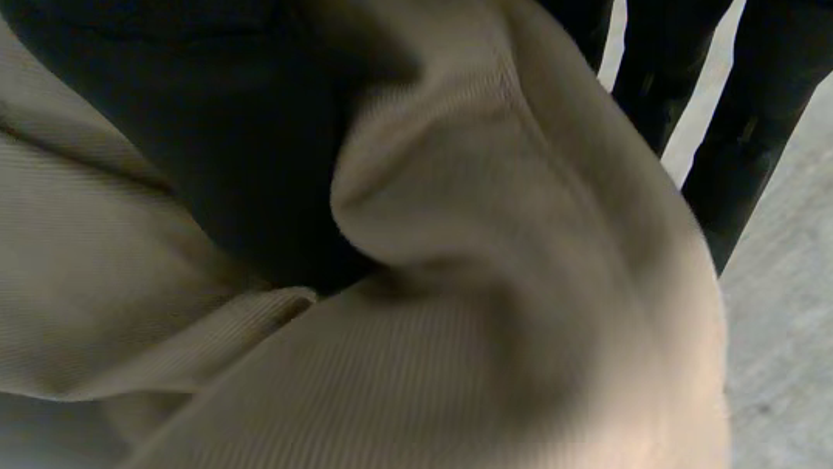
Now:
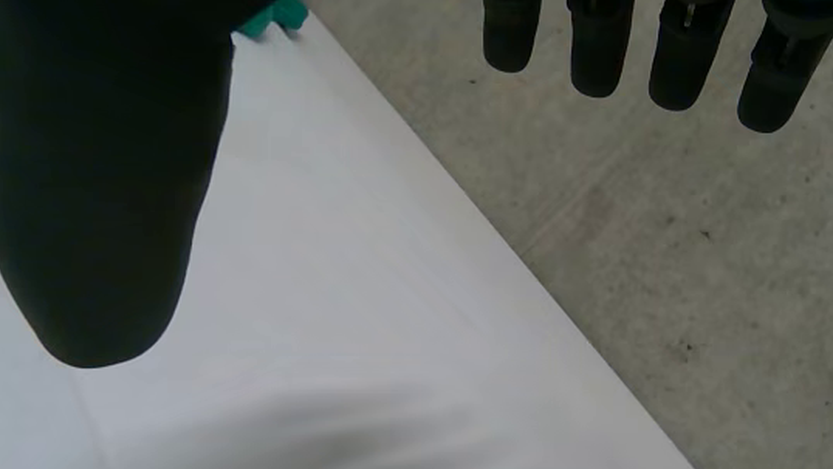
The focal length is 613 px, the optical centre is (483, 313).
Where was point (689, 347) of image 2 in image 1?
out of view
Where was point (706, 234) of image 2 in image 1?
[766, 409]
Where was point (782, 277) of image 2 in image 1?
out of view
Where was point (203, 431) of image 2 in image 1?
out of view
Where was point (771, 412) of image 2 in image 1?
out of view
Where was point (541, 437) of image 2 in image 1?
out of view
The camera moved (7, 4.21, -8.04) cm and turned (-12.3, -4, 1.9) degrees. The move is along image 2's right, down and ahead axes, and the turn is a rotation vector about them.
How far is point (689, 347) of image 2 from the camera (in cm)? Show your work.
Match in image 1: out of view, so can't triangulate
Depth by eye ~ 62.9 cm
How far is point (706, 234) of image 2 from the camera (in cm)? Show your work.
Match in image 1: (766, 409)
Lens distortion: small
With the camera's turn undone = (766, 409) rotated by (12.3, 4, -1.9) degrees = (818, 267)
Parallax in x = 818 - 706 = 112 px
Pixels from centre = 818 - 483 = 335 px
Depth = (focal length * move right - pixels from centre * move ahead) / parallax = (613 * 7 - 335 * (-8.04)) / 112 = (4291 - (-2693.4)) / 112 = 6984.4 / 112 = 62.4 cm
